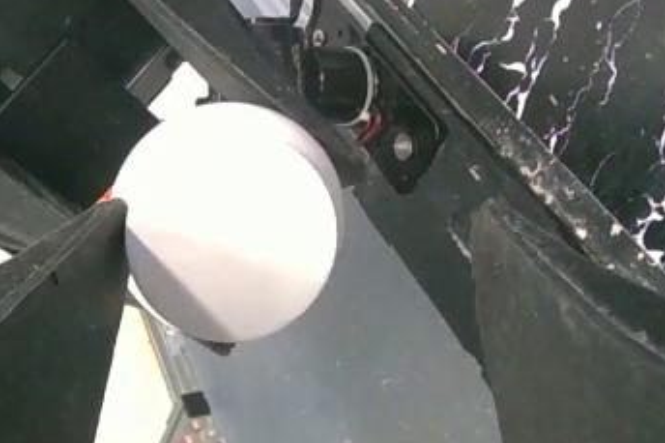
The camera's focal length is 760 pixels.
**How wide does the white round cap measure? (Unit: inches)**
1.6

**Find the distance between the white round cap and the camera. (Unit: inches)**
5.6

